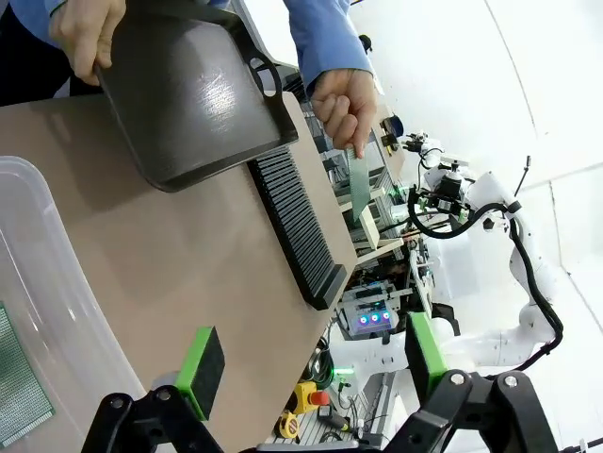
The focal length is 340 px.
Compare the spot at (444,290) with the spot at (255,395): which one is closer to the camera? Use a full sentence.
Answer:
Of the spot at (444,290) and the spot at (255,395), nearest the camera position is the spot at (255,395).
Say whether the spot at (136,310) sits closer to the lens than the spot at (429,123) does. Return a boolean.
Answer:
true
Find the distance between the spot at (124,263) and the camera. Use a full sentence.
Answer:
The picture puts the spot at (124,263) at a depth of 1.2 feet.
